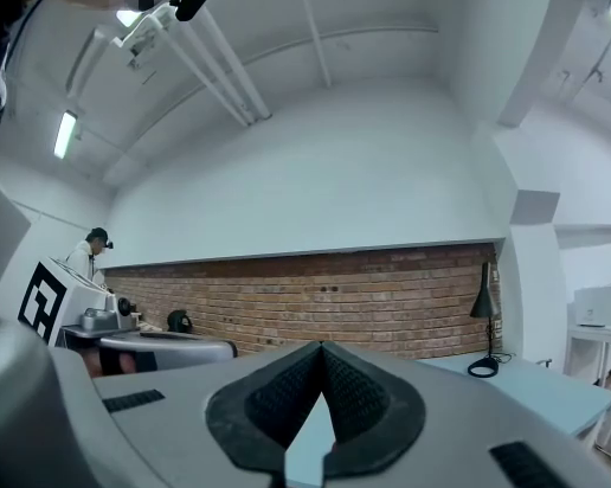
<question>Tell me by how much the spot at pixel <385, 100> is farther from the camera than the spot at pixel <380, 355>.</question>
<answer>about 110.9 cm</answer>
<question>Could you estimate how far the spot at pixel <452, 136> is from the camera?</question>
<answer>about 93.2 cm</answer>
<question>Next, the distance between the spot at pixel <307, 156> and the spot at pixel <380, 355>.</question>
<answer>about 136.4 cm</answer>
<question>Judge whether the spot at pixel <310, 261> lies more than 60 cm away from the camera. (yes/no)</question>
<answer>yes</answer>
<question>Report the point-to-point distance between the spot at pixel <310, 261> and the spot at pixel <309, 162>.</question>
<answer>about 69.8 cm</answer>
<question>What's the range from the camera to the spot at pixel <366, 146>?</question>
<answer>about 112.0 cm</answer>
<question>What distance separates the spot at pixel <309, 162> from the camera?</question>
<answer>about 123.0 cm</answer>
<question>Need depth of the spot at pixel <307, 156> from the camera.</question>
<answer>about 125.2 cm</answer>
